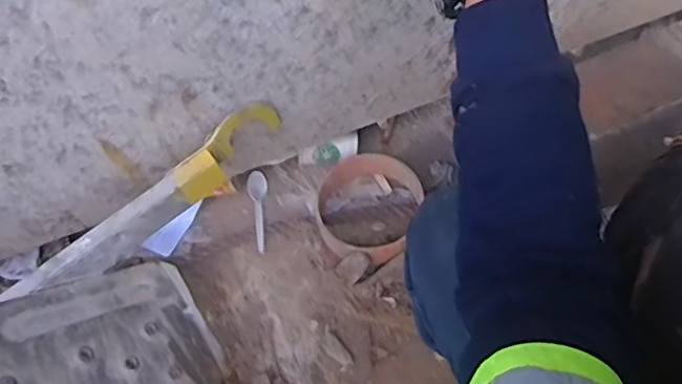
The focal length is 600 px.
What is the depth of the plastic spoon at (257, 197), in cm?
94.9
